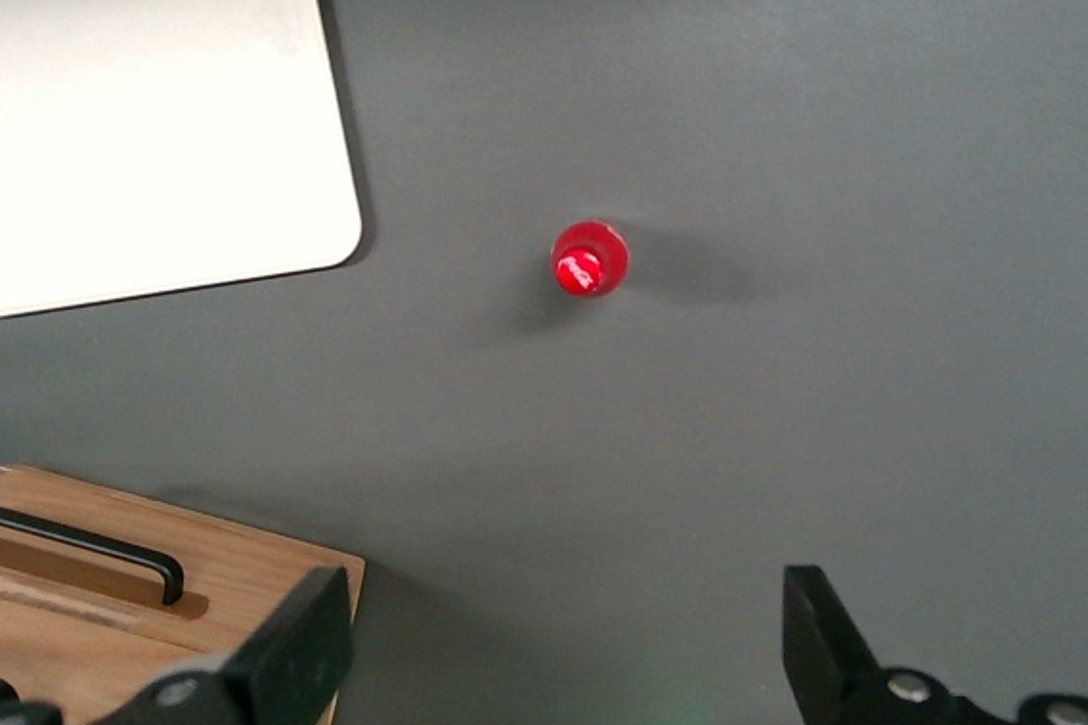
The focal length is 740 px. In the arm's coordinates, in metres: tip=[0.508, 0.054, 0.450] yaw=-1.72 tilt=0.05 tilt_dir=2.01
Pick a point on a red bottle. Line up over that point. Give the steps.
Red bottle: pixel (591, 261)
Going straight down, the gripper lands at: (619, 304)
Offset right in the image ~ -0.011 m
Offset up in the image ~ 0.047 m
Image right, in the arm's axes = (cos(yaw), sin(yaw)) = (cos(-1.72), sin(-1.72)) = (-0.149, -0.989)
Image up, in the arm's axes = (-sin(yaw), cos(yaw)) = (0.989, -0.149)
Move = offset right * image right + offset up * image up = -0.011 * (-0.149, -0.989) + 0.047 * (0.989, -0.149) = (0.048, 0.004) m
Goal = tip + move = (0.508, 0.054) + (0.048, 0.004) = (0.556, 0.058) m
Distance to move = sqrt(0.048**2 + 0.004**2) = 0.048 m
Lined up before the move (within 0.02 m)? 0.048 >= 0.02, so no
